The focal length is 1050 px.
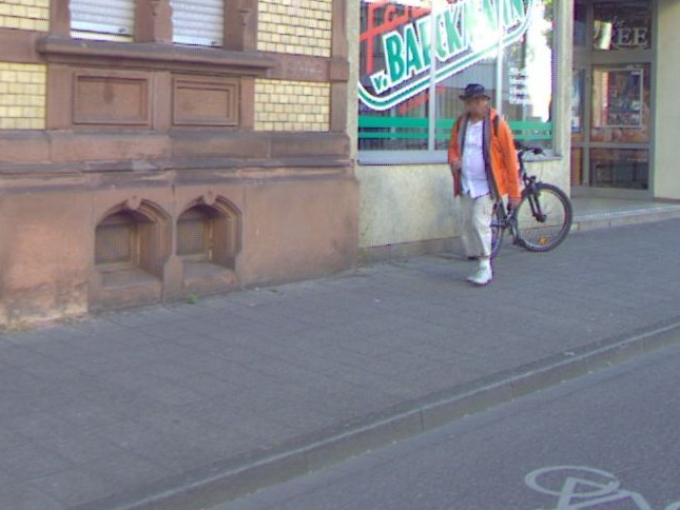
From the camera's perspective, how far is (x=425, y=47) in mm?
10790

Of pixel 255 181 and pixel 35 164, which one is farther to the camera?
pixel 255 181

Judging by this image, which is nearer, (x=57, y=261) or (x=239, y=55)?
(x=57, y=261)

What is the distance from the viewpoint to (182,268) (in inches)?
297

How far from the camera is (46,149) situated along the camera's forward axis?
6.49 meters

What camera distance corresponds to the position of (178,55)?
740cm

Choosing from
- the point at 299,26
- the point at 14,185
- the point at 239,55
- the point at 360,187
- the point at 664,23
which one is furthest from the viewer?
the point at 664,23

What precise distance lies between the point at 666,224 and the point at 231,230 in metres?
8.13

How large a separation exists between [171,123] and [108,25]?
2.73ft

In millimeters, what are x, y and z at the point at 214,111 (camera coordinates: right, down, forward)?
(-931, -1037, 7956)

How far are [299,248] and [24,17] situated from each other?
3.20 m

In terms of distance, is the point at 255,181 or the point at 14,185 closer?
the point at 14,185

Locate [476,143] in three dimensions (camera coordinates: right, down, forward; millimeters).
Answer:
(1106, -924, 9437)

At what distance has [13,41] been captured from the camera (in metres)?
6.23

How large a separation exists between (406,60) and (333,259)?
8.10 feet

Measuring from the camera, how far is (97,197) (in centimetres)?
678

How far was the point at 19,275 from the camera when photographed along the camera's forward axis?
6317 mm

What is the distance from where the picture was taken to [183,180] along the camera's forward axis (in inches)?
296

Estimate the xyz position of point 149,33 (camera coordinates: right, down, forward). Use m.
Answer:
(-1.33, -1.51, 7.34)

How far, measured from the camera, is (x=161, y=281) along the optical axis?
24.2ft

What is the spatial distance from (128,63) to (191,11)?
3.25 ft

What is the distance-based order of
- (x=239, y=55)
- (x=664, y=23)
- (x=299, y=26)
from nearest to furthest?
(x=239, y=55) → (x=299, y=26) → (x=664, y=23)

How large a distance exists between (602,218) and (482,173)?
16.9ft
